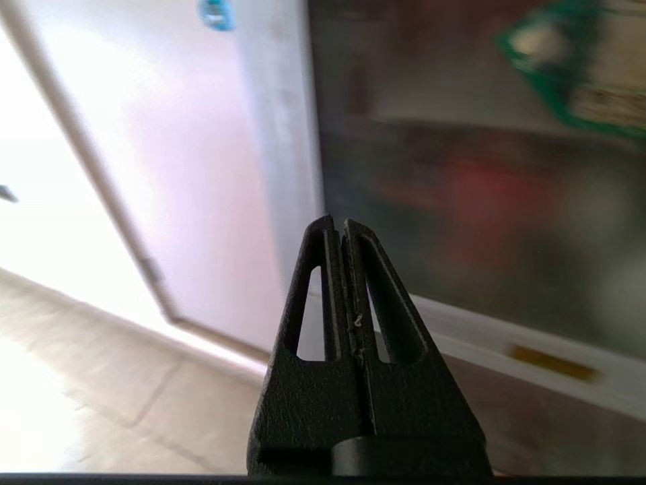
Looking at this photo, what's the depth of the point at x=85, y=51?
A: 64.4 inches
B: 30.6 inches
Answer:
B
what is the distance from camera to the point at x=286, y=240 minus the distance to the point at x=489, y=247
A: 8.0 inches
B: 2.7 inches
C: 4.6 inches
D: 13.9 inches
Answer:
C
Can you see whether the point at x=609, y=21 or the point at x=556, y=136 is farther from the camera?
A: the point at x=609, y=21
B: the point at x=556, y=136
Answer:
B
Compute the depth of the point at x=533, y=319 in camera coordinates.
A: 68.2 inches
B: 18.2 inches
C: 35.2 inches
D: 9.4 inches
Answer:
B
